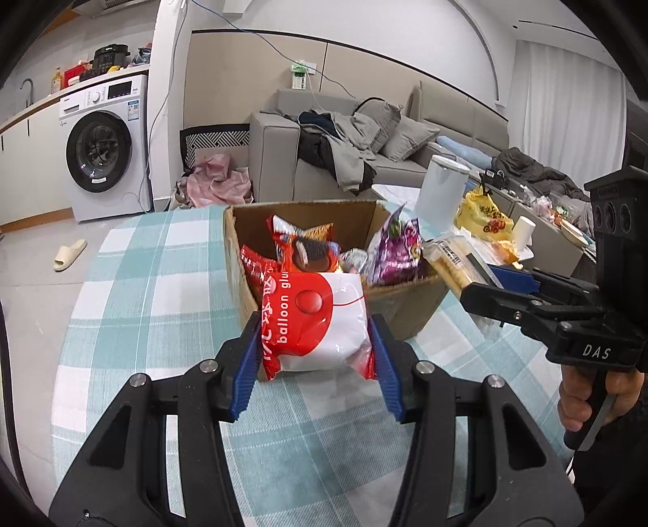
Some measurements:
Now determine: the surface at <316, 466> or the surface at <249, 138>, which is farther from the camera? the surface at <249, 138>
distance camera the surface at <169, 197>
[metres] 1.86 m
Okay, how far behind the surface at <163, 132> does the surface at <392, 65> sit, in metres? 0.84 m
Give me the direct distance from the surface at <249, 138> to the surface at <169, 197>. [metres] 1.10 m
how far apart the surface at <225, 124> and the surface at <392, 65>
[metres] 2.16 m
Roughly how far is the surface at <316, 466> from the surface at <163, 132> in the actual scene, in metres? 2.16 m
